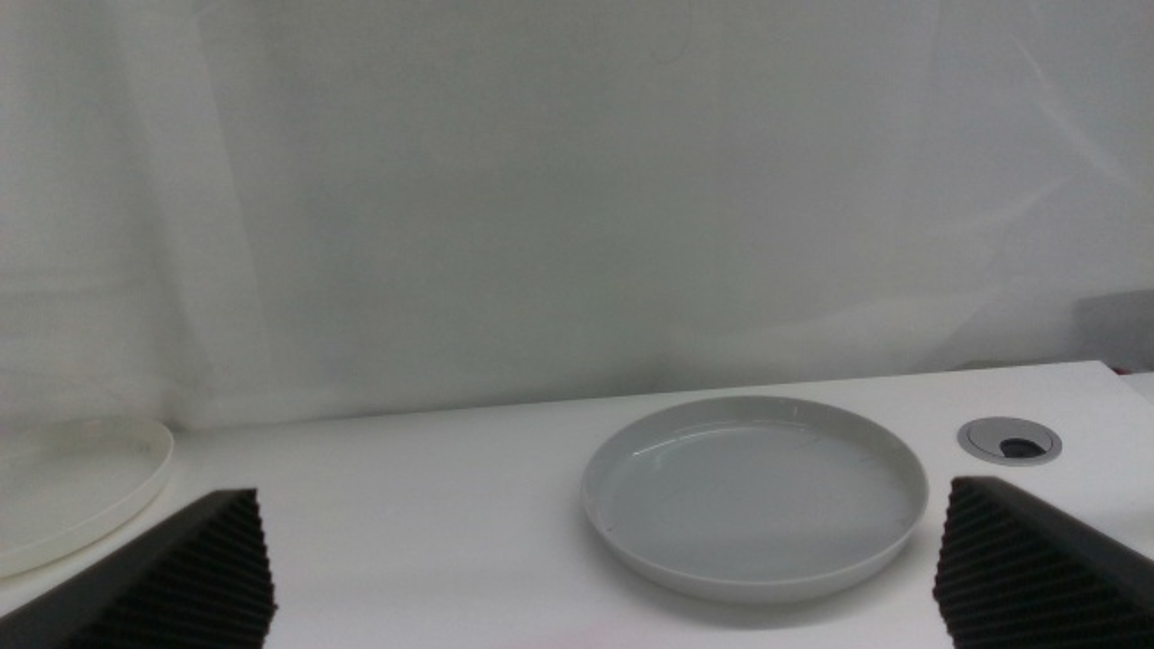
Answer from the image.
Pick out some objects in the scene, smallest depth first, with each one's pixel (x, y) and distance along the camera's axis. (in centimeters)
white round plate: [761, 500], 45.9 cm
white round plate: [65, 485], 58.3 cm

